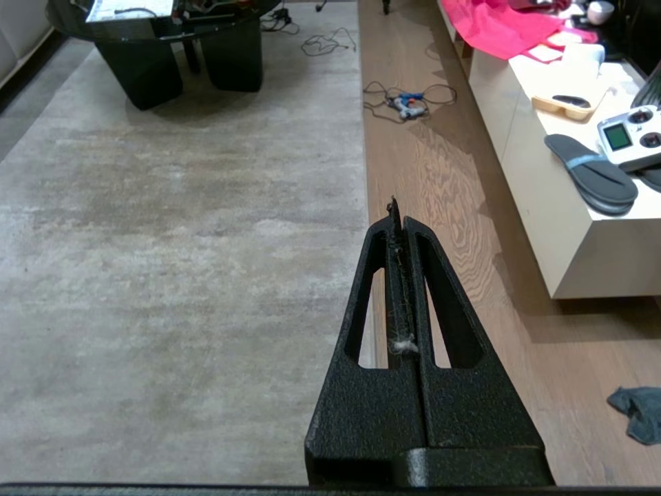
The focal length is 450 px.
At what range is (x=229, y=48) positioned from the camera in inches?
76.13

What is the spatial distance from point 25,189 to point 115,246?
0.510 metres

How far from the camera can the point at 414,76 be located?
2135 mm

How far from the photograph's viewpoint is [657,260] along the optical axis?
3.286 ft

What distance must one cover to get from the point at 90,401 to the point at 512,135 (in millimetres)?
1402

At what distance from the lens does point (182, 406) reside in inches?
43.76

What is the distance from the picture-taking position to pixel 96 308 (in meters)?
1.318

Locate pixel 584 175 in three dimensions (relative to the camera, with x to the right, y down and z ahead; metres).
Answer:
(0.561, -0.160, 0.950)

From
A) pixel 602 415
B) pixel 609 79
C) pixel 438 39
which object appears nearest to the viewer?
pixel 602 415

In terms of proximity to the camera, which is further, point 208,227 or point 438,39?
point 438,39

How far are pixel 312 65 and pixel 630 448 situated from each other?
2017mm

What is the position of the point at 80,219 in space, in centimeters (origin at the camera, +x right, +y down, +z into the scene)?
(-84.1, -9.5, 157.2)

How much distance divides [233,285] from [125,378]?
0.368 m

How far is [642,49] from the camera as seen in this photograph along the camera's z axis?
52.26 inches

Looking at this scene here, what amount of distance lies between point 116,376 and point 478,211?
1196 millimetres

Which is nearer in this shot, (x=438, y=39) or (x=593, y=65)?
(x=593, y=65)

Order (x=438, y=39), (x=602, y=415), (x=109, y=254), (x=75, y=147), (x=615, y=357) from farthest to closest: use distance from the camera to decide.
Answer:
(x=438, y=39) > (x=75, y=147) > (x=109, y=254) > (x=615, y=357) > (x=602, y=415)

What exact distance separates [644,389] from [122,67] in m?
2.068

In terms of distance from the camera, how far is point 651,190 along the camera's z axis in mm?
947

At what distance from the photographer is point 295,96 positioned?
6.700 ft

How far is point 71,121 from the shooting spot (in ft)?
6.493

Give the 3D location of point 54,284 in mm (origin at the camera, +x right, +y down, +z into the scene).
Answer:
(-823, 111, 1389)

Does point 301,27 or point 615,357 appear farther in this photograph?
point 301,27
